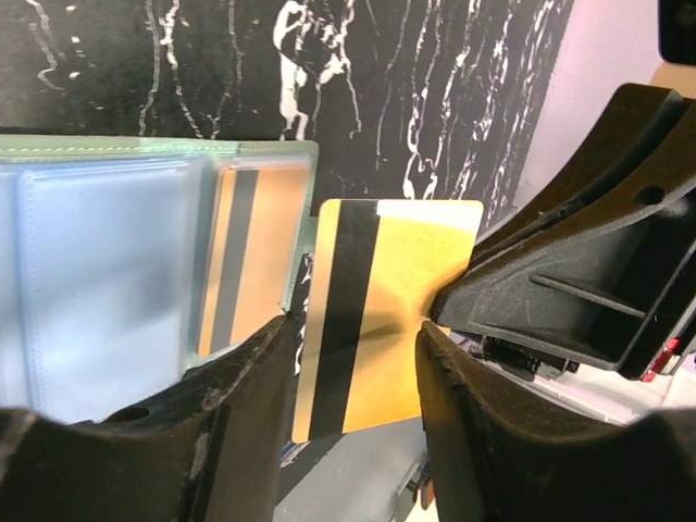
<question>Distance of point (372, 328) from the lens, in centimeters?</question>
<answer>15</answer>
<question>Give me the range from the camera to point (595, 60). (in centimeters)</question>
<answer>62</answer>
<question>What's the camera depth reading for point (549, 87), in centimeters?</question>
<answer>63</answer>
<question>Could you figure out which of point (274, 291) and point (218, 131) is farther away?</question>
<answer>point (274, 291)</answer>
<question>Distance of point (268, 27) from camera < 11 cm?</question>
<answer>no</answer>
